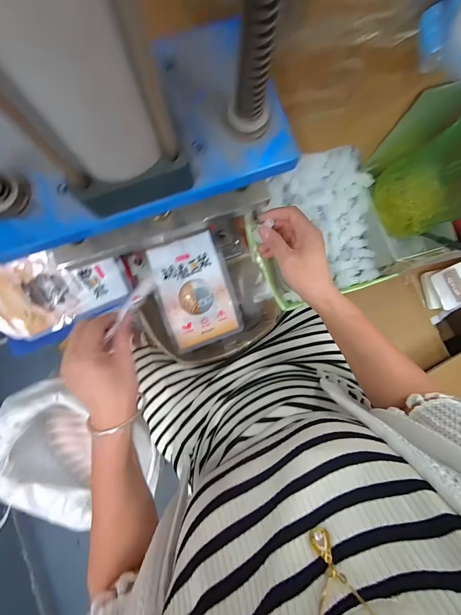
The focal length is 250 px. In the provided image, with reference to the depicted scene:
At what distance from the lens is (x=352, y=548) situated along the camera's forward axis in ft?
0.55

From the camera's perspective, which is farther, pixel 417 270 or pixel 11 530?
pixel 11 530

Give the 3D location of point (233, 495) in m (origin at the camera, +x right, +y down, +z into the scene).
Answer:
(0.002, 0.160, 0.215)

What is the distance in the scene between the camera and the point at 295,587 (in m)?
0.16

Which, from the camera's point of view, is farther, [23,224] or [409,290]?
[409,290]

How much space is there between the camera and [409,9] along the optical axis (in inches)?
6.99

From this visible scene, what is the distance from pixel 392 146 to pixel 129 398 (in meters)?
0.46

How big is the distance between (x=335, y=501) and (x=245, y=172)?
25.6 cm

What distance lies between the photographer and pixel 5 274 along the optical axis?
0.34 metres

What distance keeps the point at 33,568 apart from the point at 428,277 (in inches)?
70.28

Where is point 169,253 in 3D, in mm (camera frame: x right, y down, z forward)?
(-87, -77, 359)

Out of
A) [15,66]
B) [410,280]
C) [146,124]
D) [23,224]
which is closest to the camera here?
[15,66]

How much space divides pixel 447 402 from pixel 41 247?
413mm

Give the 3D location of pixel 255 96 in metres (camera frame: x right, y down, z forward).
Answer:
(0.016, -0.134, 0.162)

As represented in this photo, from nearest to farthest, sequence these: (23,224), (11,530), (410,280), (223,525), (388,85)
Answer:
(23,224), (223,525), (388,85), (410,280), (11,530)

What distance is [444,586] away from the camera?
0.14m

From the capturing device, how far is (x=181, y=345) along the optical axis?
1.234 ft

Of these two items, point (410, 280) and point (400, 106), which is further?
point (410, 280)

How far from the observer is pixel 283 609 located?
165 millimetres

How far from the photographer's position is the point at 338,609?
5.85 inches

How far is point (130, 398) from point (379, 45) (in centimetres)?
38.9

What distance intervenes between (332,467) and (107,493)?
23.7 cm

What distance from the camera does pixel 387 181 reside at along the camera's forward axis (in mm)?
369
